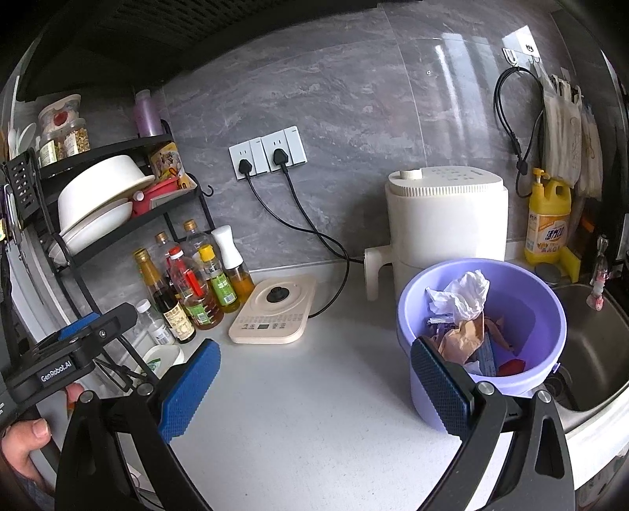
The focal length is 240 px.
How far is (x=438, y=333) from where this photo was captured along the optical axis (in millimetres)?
280

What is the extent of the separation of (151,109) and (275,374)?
26.69 inches

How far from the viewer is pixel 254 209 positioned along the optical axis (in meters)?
0.578

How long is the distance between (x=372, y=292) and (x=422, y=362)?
37.9cm

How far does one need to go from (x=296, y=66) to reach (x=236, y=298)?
586mm

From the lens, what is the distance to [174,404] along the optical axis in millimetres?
64

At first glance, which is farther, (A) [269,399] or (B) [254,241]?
(B) [254,241]

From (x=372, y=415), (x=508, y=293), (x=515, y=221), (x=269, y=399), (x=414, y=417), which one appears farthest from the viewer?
(x=515, y=221)

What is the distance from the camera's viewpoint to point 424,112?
15.41 inches

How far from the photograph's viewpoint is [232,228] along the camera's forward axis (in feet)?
2.022

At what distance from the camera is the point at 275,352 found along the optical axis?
44.6 centimetres

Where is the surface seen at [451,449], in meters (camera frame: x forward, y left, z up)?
(0.204, -0.172, -0.227)

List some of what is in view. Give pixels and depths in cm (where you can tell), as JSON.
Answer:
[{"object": "sink", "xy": [594, 349]}, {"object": "pale countertop", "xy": [314, 412], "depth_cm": 31.7}, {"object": "white appliance", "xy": [447, 220], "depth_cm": 28.3}, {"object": "purple bucket", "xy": [543, 378]}]

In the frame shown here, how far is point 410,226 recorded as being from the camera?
0.317 meters

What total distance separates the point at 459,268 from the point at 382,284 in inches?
11.35

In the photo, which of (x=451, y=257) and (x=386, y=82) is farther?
(x=386, y=82)

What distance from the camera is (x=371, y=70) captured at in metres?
0.366

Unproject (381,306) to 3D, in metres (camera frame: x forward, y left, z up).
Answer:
(0.491, -0.139, -0.077)
